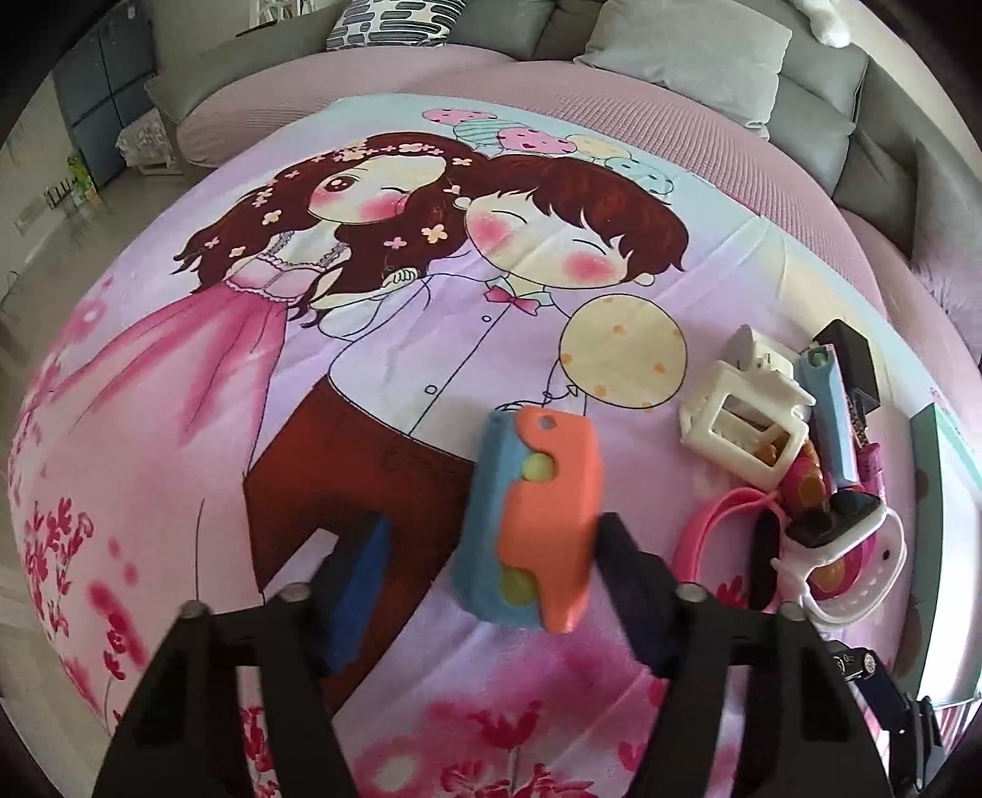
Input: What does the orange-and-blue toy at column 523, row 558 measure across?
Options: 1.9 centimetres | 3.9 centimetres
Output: 3.9 centimetres
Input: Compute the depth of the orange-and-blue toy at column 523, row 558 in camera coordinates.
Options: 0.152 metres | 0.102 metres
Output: 0.102 metres
